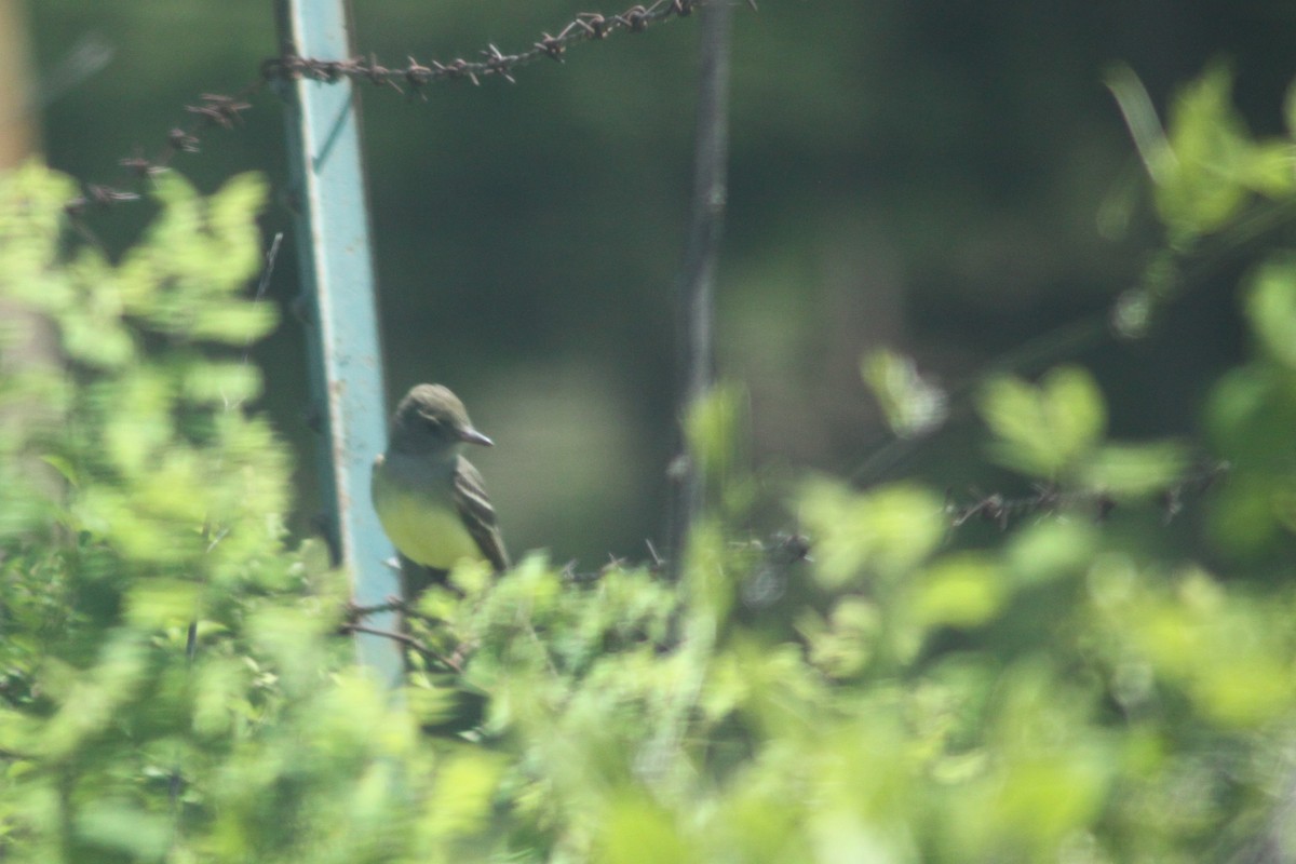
### Does the bird at (434, 493) fit in 0.1m of space side to side? (Y/N)
Y.

### What's the depth of the bird at (434, 493) in this frame?
1.5m.

